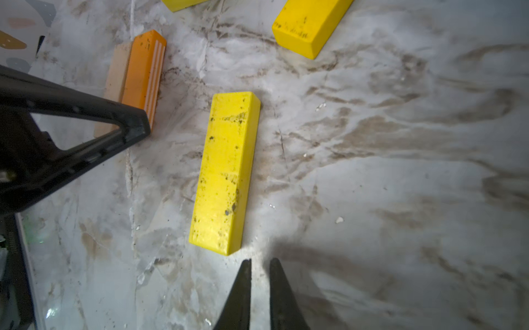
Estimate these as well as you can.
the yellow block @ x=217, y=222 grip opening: 1.2 inches
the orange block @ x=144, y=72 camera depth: 6.2 inches
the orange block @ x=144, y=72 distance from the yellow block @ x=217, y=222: 5.5 inches
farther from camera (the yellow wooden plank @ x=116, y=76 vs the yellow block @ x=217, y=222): the yellow wooden plank
